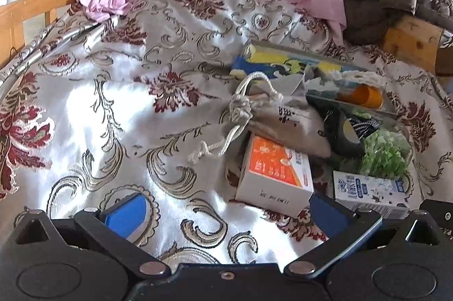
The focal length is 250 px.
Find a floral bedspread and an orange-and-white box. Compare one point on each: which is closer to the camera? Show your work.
Floral bedspread: at (95, 110), depth ≈ 29.0 cm
Orange-and-white box: at (273, 175), depth ≈ 26.2 cm
Comparison: 26.2 < 29.0
Closer: orange-and-white box
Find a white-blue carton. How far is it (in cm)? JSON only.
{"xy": [371, 192], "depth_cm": 28.3}
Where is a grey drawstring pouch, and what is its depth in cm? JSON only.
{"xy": [279, 117], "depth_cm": 30.9}
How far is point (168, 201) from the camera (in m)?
0.248
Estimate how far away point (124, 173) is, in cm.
26.6
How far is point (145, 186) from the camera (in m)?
0.254
